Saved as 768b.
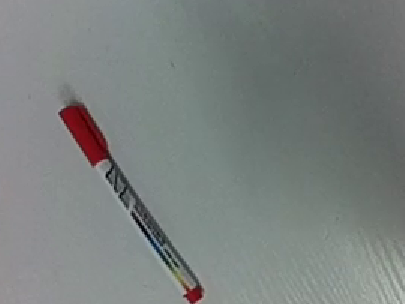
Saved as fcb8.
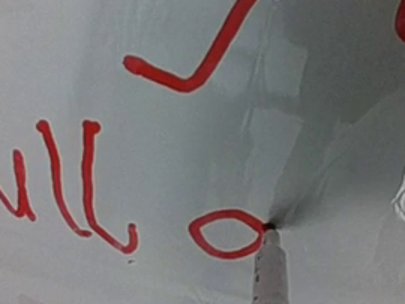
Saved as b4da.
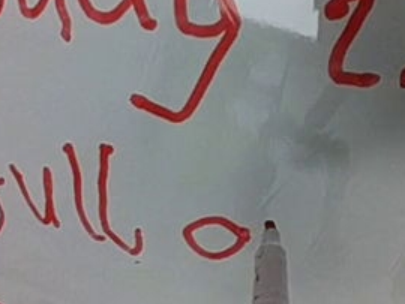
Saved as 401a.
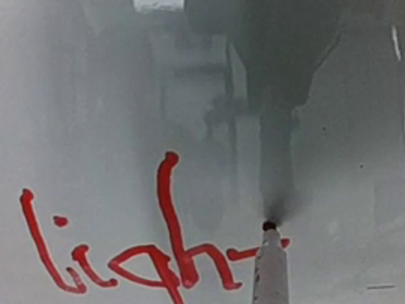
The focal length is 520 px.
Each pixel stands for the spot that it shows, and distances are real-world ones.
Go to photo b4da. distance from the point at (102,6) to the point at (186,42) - 1.1 in
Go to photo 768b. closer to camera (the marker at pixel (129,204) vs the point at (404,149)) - The point at (404,149)
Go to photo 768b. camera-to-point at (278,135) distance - 10.6 in
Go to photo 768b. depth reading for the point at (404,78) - 9.5 in
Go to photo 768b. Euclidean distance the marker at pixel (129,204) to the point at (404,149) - 6.3 in
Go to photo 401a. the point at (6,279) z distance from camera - 7.1 in
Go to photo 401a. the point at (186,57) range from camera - 4.4 in
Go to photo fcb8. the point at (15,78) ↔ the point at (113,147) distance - 1.3 in
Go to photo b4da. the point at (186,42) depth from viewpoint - 5.8 in
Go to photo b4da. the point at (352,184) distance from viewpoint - 6.1 in
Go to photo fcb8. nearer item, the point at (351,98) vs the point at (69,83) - The point at (351,98)
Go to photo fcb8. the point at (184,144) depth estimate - 5.3 in
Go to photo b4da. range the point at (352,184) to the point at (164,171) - 2.5 in
